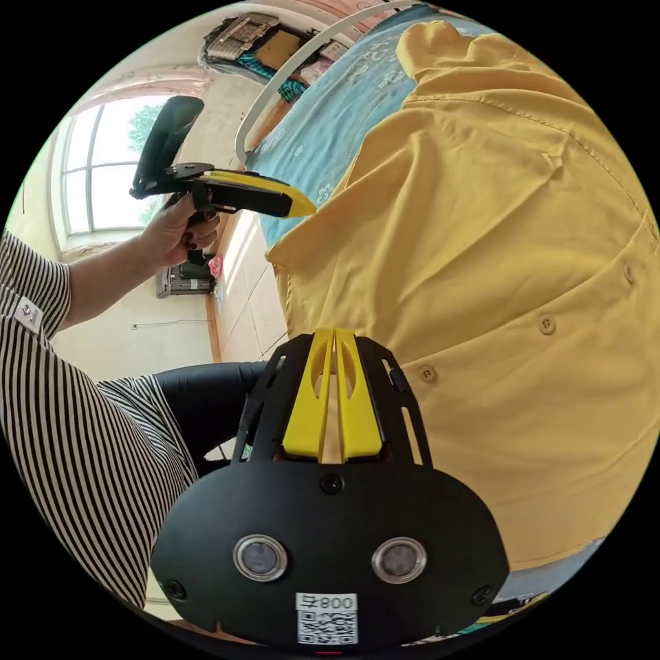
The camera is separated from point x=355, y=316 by 0.20 m.
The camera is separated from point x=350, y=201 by 0.19 m.
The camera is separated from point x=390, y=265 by 0.17 m.
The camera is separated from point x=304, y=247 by 0.24 m.
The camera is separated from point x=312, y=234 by 0.23 m.
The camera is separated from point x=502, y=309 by 0.11 m.
